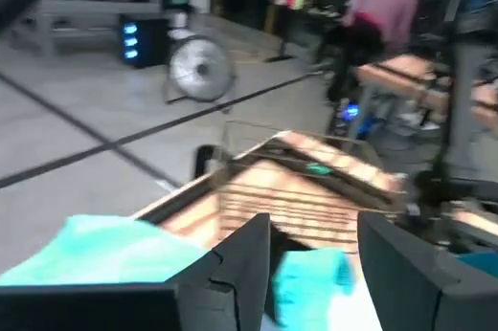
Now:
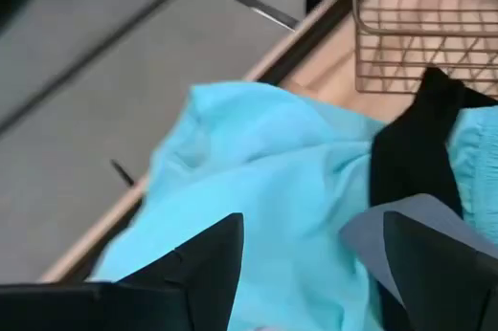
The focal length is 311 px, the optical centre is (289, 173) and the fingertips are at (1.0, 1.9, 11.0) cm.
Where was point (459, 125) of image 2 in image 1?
[283, 263]
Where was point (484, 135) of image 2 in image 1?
[299, 270]
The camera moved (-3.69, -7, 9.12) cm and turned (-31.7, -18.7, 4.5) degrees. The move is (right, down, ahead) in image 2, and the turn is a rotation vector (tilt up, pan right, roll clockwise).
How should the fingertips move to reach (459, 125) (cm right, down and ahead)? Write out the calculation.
Same point in image 1: (283, 263)
Lens distortion: small
Without the rotation = (283, 263) rotated by (31.7, 18.7, -4.5) degrees = (391, 81)
Parallax in x = 391 − 459 = -68 px
Pixels from centre = 391 − 289 = 102 px
Depth = (focal length × move right − pixels from centre × move ahead) / parallax = (311 × (-3.69) − 102 × 9.12) / (-68) = (-1147.59 − 930.24) / (-68) = -2077.83 / (-68) = 30.6 cm
Right of the camera ≈ 16.9 cm
Down from the camera ≈ -4.7 cm
Offset = (right, down, depth) − fingertips = (16.9, -4.7, 30.6) − (1.0, 1.9, 11.0) = (15.9, -6.6, 19.6) cm
Between the fingers? no
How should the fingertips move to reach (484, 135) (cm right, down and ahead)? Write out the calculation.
Same point in image 1: (299, 270)
Lens distortion: small
Without the rotation = (299, 270) rotated by (31.7, 18.7, -4.5) degrees = (408, 87)
Parallax in x = 408 − 484 = -76 px
Pixels from centre = 408 − 289 = 119 px
Depth = (focal length × move right − pixels from centre × move ahead) / parallax = (311 × (-3.69) − 119 × 9.12) / (-76) = (-1147.59 − 1085.28) / (-76) = -2232.87 / (-76) = 29.4 cm
Right of the camera ≈ 18.6 cm
Down from the camera ≈ -3.6 cm
Offset = (right, down, depth) − fingertips = (18.6, -3.6, 29.4) − (1.0, 1.9, 11.0) = (17.6, -5.5, 18.4) cm
Between the fingers? no
